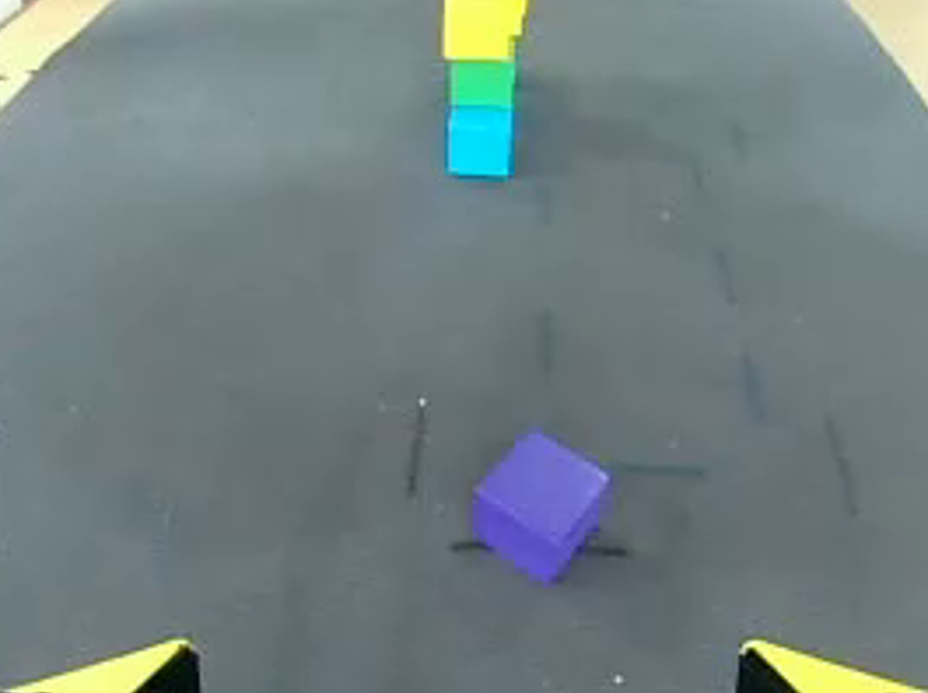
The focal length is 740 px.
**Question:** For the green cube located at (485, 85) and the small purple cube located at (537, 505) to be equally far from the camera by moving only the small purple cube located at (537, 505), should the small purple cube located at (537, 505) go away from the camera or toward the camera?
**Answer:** away from the camera

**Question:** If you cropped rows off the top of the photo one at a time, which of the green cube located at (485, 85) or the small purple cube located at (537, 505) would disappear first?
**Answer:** the green cube

